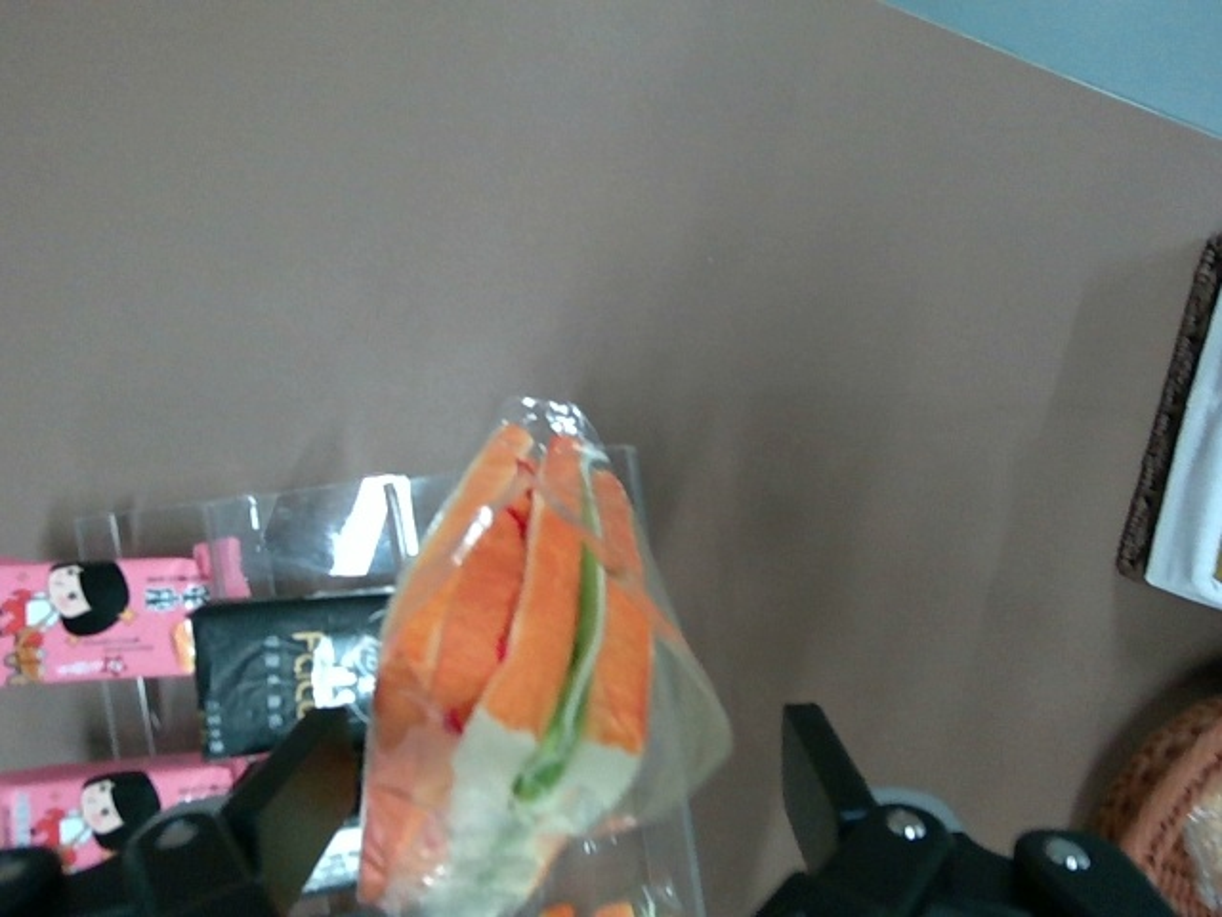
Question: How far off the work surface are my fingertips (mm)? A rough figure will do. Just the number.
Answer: 225

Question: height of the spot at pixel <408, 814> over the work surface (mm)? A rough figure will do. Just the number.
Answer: 218

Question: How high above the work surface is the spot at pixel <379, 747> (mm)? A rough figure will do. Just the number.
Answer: 227

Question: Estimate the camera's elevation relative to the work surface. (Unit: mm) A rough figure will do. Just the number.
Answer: 379

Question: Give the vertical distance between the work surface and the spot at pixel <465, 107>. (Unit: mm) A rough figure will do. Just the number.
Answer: 0

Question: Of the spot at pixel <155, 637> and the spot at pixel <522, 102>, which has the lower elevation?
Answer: spot at pixel <522, 102>

